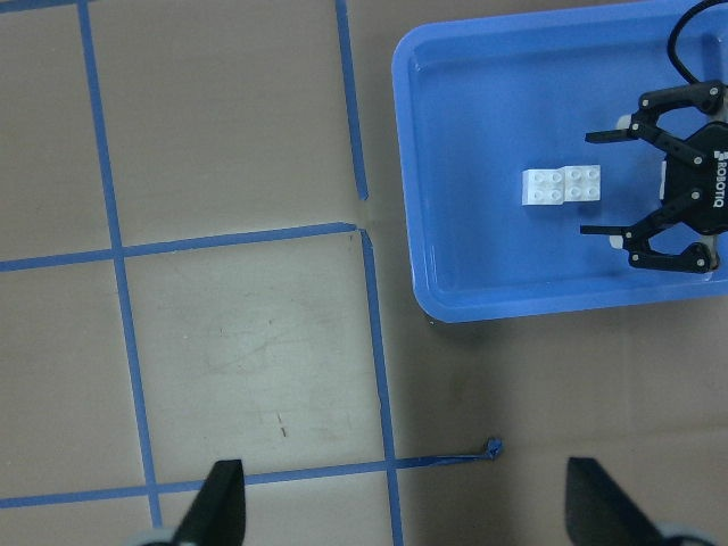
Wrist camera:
Q1. Compute the distance along the gripper's forward axis from the finger tips to the blue tray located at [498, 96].
A1. 36 centimetres forward.

Q2. Which one, up or down in the camera frame, makes the tool point straight at the blue tray?
A2. Up, in the image.

Q3. How far across, left or right, is the blue tray from the jaws?
A3. From here, 11 centimetres to the right.

